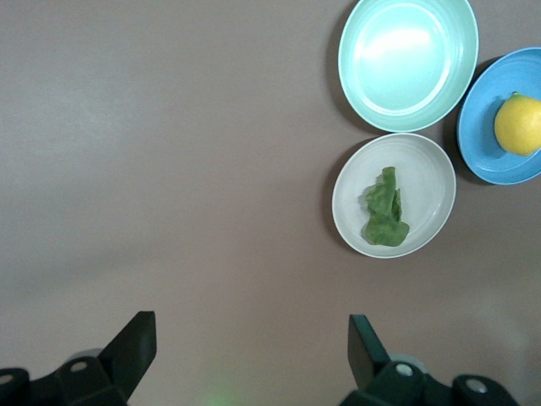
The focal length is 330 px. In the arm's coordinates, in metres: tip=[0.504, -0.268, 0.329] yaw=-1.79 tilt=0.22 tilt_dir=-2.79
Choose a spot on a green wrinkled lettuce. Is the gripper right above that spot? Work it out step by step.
Green wrinkled lettuce: pixel (385, 228)
Going straight down, the gripper lands at: (238, 188)
Error right in the picture ~ 0.218 m
Error up in the picture ~ -0.066 m
Picture right, in the arm's axes = (cos(yaw), sin(yaw)) = (cos(-1.79), sin(-1.79)) = (-0.217, -0.976)
Picture up, in the arm's axes = (-sin(yaw), cos(yaw)) = (0.976, -0.217)
Move = error right * picture right + error up * picture up = 0.218 * (-0.217, -0.976) + (-0.066) * (0.976, -0.217) = (-0.112, -0.198) m
Target = tip + move = (0.504, -0.268) + (-0.112, -0.198) = (0.392, -0.466) m
Distance to move = sqrt((-0.112)**2 + (-0.198)**2) = 0.227 m
Lined up (within 0.02 m)? 0.227 >= 0.02, so no
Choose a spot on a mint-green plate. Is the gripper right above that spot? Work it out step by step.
Mint-green plate: pixel (408, 51)
Going straight down, the gripper lands at: (238, 188)
Error right in the picture ~ 0.244 m
Error up in the picture ~ 0.186 m
Picture right, in the arm's axes = (cos(yaw), sin(yaw)) = (cos(-1.79), sin(-1.79)) = (-0.217, -0.976)
Picture up, in the arm's axes = (-sin(yaw), cos(yaw)) = (0.976, -0.217)
Move = error right * picture right + error up * picture up = 0.244 * (-0.217, -0.976) + 0.186 * (0.976, -0.217) = (0.129, -0.279) m
Target = tip + move = (0.504, -0.268) + (0.129, -0.279) = (0.633, -0.547) m
Distance to move = sqrt(0.129**2 + (-0.279)**2) = 0.307 m
Lined up (within 0.02 m)? 0.307 >= 0.02, so no
